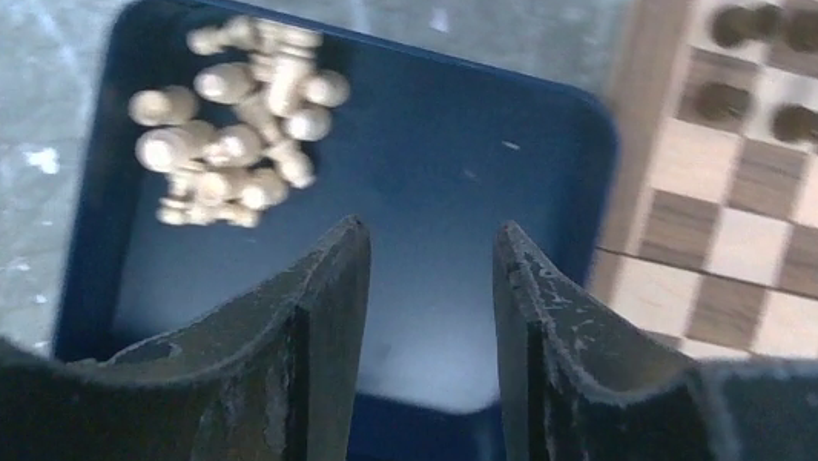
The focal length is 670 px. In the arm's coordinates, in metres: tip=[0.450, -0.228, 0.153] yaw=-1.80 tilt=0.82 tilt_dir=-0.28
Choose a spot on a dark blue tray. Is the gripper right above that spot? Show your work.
Dark blue tray: pixel (470, 146)
Where the gripper would land: (427, 167)
Offset right in the picture ~ 0.019 m
Offset up in the picture ~ 0.008 m
Picture right, in the arm's axes = (cos(yaw), sin(yaw)) = (cos(-1.80), sin(-1.80)) = (-0.227, -0.974)
Picture up, in the arm's axes = (-sin(yaw), cos(yaw)) = (0.974, -0.227)
Move = offset right * picture right + offset up * picture up = 0.019 * (-0.227, -0.974) + 0.008 * (0.974, -0.227) = (0.003, -0.020) m
New position = tip + move = (0.450, -0.228) + (0.003, -0.020) = (0.453, -0.248) m
Length of the move = sqrt(0.003**2 + (-0.020)**2) = 0.02022 m
Lined up (within 0.02 m)? 0.02022 >= 0.02, so no
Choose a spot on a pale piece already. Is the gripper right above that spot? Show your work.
Pale piece already: pixel (158, 106)
Where the gripper would land: (427, 167)
Offset right in the picture ~ -0.102 m
Offset up in the picture ~ 0.025 m
Picture right, in the arm's axes = (cos(yaw), sin(yaw)) = (cos(-1.80), sin(-1.80)) = (-0.227, -0.974)
Picture up, in the arm's axes = (-sin(yaw), cos(yaw)) = (0.974, -0.227)
Move = offset right * picture right + offset up * picture up = -0.102 * (-0.227, -0.974) + 0.025 * (0.974, -0.227) = (0.048, 0.094) m
New position = tip + move = (0.450, -0.228) + (0.048, 0.094) = (0.498, -0.134) m
Length of the move = sqrt(0.048**2 + 0.094**2) = 0.106 m
Lined up (within 0.02 m)? 0.106 >= 0.02, so no
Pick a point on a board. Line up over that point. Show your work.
Board: pixel (791, 252)
Where the gripper would land: (427, 167)
Offset right in the picture ~ 0.153 m
Offset up in the picture ~ -0.033 m
Picture right, in the arm's axes = (cos(yaw), sin(yaw)) = (cos(-1.80), sin(-1.80)) = (-0.227, -0.974)
Picture up, in the arm's axes = (-sin(yaw), cos(yaw)) = (0.974, -0.227)
Move = offset right * picture right + offset up * picture up = 0.153 * (-0.227, -0.974) + (-0.033) * (0.974, -0.227) = (-0.067, -0.142) m
New position = tip + move = (0.450, -0.228) + (-0.067, -0.142) = (0.383, -0.370) m
Length of the move = sqrt((-0.067)**2 + (-0.142)**2) = 0.157 m
Lined up before moving (within 0.02 m)? 0.157 >= 0.02, so no
